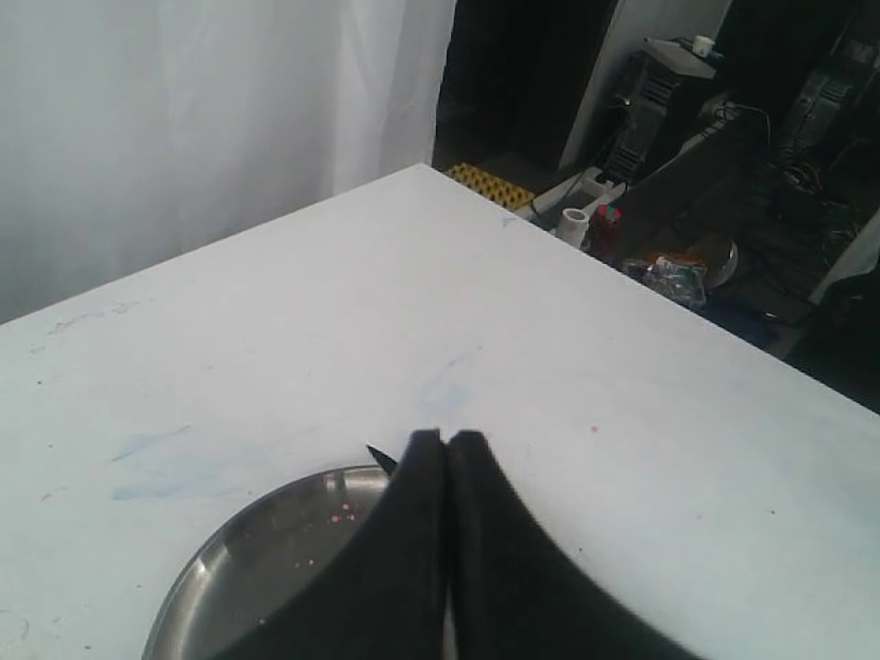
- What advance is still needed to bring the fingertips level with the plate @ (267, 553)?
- about 0.236 meters
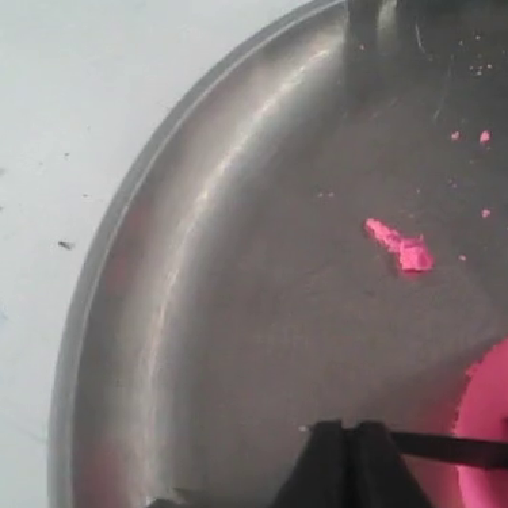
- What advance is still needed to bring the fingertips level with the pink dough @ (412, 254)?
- about 0.059 meters
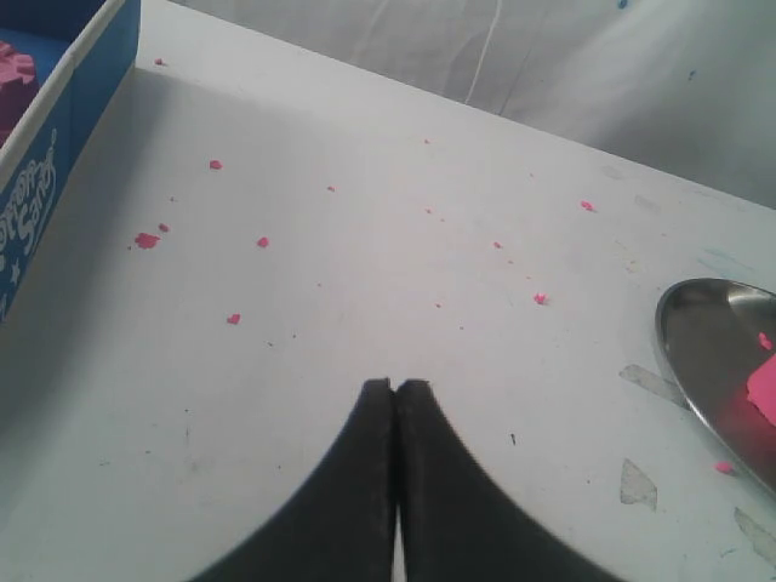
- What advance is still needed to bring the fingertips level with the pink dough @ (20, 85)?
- about 0.305 meters
